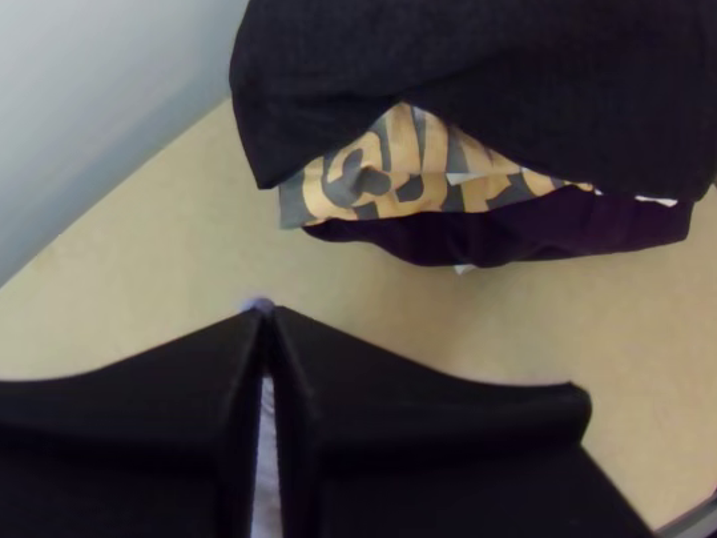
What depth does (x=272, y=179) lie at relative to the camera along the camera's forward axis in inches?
10.83

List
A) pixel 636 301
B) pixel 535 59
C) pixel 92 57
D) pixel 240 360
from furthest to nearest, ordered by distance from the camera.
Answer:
pixel 92 57
pixel 636 301
pixel 535 59
pixel 240 360

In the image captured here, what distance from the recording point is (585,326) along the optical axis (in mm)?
327

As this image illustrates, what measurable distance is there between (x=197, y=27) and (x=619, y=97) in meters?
0.445

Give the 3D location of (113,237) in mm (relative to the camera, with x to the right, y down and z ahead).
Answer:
(-253, -27, 427)

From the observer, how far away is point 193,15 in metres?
0.425

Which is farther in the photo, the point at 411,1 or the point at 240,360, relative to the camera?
the point at 411,1

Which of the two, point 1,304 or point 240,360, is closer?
point 240,360

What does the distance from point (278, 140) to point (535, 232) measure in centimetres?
17.7

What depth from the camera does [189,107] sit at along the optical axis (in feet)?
1.819

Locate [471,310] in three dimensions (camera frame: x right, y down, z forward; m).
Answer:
(0.088, 0.034, 0.348)

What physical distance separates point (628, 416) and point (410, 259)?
0.228 metres

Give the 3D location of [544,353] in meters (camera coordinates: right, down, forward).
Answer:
(0.146, 0.069, 0.333)

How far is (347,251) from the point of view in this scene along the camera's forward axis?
1.227 ft

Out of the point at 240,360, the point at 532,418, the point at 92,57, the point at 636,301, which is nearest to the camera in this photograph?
the point at 532,418

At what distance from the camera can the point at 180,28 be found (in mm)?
432

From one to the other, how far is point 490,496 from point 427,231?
0.281 m

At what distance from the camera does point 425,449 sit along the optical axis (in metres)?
0.042

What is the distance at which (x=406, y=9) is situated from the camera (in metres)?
0.219

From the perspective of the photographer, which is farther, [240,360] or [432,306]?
[432,306]

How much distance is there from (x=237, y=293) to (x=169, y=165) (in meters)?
0.152

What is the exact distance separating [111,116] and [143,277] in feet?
0.769

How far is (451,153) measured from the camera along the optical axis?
0.241 meters
